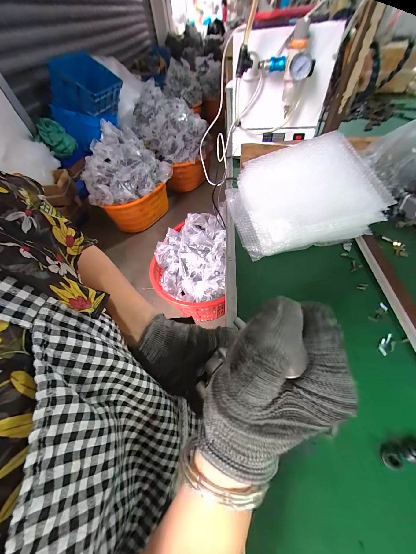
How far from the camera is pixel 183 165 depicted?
5.444ft

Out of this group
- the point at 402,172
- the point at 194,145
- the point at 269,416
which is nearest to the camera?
the point at 269,416

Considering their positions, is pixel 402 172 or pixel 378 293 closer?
pixel 378 293

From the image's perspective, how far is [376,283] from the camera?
346 millimetres

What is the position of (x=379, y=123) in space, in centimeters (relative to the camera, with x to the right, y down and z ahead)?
(68.8, -61.6, 77.1)

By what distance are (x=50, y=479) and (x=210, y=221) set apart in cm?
101.7

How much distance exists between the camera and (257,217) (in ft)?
1.26

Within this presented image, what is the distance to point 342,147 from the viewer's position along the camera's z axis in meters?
0.38

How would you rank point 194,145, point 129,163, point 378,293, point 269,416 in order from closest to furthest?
point 269,416 < point 378,293 < point 129,163 < point 194,145

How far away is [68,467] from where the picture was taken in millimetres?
120

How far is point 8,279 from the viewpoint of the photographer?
135mm

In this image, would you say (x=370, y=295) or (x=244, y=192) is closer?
(x=370, y=295)

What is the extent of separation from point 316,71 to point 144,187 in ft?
3.85

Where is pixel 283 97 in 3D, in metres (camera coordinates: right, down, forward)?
(0.185, -0.439, 0.476)

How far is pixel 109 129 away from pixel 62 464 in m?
1.68

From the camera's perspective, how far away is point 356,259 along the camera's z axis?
1.263ft

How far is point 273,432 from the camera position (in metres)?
0.10

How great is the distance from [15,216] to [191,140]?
179.0 cm

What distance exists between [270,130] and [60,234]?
0.60 metres

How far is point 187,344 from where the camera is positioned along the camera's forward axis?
0.733 feet

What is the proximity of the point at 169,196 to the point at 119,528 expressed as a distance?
2023 mm

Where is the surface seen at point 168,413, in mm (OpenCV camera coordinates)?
(-40, 140, 206)

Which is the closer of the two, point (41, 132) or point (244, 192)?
point (244, 192)
